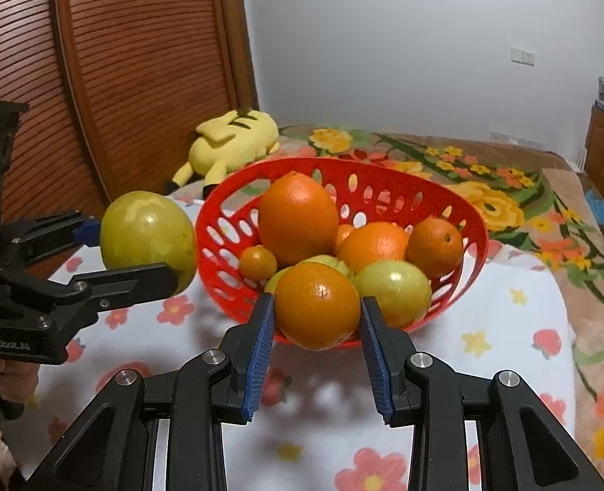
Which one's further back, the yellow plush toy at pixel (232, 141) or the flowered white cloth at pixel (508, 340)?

The yellow plush toy is further.

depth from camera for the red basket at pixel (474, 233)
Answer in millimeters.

It's roughly 207 mm from the lens.

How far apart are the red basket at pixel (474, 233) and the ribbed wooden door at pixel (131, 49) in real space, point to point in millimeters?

Straight line: 1019 mm.

